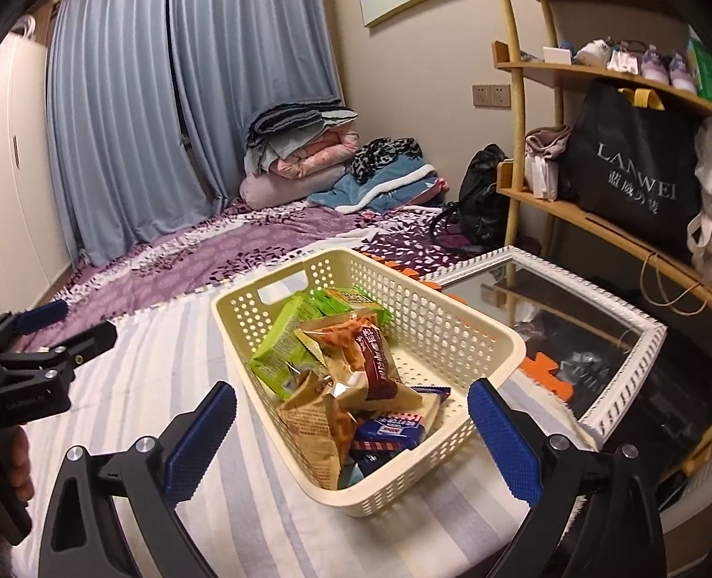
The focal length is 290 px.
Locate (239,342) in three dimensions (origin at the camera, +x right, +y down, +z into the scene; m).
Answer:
(-0.145, 0.067, 0.340)

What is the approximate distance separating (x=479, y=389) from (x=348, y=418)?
0.109 meters

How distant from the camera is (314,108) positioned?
1200 millimetres

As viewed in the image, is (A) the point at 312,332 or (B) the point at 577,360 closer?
(A) the point at 312,332

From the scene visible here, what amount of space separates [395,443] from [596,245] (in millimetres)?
843

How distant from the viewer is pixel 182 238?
1.257 m

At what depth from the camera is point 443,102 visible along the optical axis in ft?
3.235

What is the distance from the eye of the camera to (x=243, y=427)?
0.277 metres

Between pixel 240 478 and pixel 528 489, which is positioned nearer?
pixel 528 489

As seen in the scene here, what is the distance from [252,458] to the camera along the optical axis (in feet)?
0.794

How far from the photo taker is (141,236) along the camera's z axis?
4.302 feet

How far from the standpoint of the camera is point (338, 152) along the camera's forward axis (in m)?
1.332

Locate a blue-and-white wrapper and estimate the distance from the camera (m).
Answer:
(388, 427), 0.200 m

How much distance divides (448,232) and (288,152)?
2.785ft

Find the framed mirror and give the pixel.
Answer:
(589, 319)

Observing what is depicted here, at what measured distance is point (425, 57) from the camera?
93.9cm

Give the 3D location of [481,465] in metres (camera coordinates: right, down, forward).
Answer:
(0.114, 0.157, 0.209)

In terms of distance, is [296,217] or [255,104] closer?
[296,217]

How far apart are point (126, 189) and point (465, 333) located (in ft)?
5.719
